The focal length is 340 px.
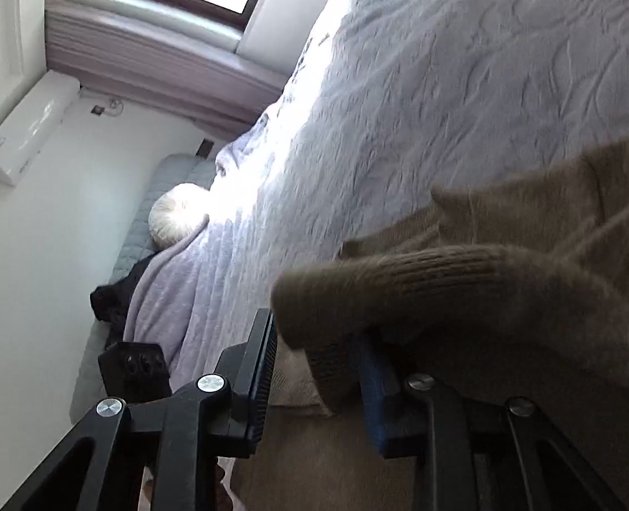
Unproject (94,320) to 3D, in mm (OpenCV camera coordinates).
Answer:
(-1142, 362, 1493)

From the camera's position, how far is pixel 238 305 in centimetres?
80.9

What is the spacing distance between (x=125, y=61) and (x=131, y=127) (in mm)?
495

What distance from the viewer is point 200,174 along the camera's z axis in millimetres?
1828

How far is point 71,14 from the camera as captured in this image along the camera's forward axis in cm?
134.9

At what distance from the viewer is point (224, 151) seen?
5.397ft

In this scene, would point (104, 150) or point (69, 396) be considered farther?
point (104, 150)

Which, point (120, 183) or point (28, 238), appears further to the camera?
point (120, 183)

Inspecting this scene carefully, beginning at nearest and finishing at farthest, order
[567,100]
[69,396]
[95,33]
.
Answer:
[567,100] < [69,396] < [95,33]

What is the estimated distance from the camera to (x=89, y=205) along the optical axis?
5.677 ft

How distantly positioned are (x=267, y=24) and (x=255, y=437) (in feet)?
6.838

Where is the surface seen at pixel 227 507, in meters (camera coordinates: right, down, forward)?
(-0.082, 0.244, 0.253)

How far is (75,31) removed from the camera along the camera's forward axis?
4.843ft

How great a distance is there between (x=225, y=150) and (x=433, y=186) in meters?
1.612

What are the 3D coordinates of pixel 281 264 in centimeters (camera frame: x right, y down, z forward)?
(-5.3, 1.5, 54.6)

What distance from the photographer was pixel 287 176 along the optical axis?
725mm

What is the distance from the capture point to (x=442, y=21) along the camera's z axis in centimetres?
23.6

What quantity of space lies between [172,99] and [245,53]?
666 millimetres

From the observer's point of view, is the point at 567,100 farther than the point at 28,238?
No

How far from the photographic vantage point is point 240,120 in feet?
7.520

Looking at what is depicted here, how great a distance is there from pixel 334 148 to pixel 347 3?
23.62 inches

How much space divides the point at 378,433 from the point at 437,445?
16mm

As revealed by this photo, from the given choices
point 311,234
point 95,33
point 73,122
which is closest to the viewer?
point 311,234
